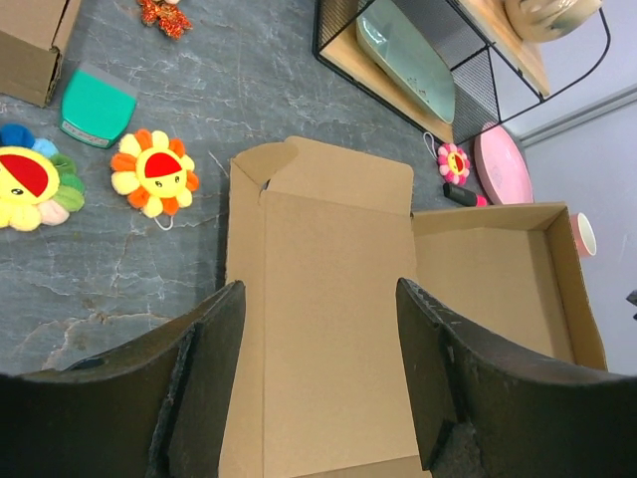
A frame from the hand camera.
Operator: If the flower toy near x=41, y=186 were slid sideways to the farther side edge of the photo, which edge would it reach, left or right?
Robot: right
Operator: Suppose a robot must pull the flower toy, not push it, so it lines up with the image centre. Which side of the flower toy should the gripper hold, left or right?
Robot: right
